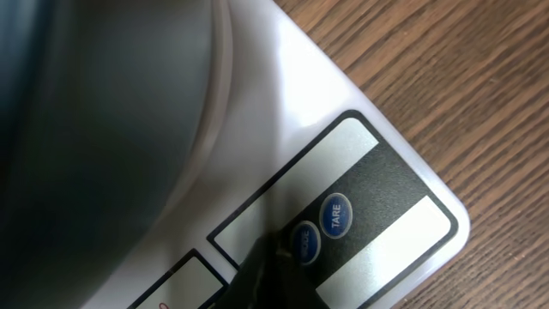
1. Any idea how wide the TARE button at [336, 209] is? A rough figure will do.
1cm
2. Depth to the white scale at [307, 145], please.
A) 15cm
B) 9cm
B
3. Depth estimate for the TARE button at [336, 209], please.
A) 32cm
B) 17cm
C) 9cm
C
